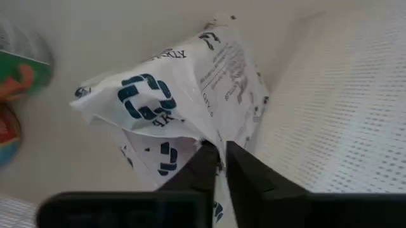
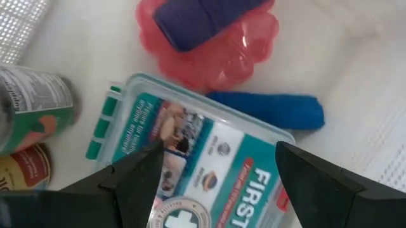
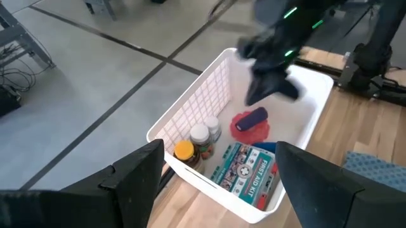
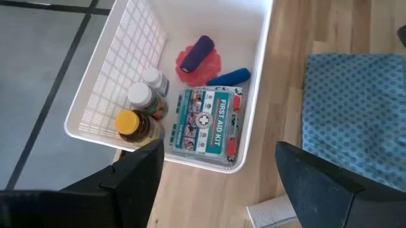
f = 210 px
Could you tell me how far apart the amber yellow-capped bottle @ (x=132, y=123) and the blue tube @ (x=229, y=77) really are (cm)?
25

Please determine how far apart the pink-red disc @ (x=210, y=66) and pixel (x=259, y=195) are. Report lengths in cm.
33

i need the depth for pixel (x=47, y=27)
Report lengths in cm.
199

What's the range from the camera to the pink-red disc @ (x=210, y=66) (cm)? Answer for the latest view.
53

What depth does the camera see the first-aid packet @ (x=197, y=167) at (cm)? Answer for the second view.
12

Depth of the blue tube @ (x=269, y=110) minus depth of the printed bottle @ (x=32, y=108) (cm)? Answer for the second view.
4

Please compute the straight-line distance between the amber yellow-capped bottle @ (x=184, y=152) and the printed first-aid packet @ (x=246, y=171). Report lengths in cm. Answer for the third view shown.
16

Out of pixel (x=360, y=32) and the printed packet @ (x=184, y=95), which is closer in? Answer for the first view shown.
printed packet @ (x=184, y=95)

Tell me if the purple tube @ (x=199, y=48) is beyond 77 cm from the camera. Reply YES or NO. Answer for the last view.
NO

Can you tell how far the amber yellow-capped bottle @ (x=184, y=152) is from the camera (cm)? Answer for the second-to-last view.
50

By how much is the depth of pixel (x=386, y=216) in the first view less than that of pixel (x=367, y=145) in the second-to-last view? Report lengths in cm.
56

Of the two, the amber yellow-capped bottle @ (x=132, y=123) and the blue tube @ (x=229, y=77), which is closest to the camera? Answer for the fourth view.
amber yellow-capped bottle

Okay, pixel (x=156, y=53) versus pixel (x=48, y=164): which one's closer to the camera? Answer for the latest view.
pixel (x=156, y=53)

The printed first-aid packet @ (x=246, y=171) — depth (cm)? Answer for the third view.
49

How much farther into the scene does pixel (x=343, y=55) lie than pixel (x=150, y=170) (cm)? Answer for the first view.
7

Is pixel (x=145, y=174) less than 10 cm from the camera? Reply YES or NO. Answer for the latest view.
YES

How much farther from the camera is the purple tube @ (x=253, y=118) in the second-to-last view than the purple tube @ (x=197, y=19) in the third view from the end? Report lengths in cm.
48

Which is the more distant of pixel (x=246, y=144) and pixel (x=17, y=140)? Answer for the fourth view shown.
pixel (x=17, y=140)

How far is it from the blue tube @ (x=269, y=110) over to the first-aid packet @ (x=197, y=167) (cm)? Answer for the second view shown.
10

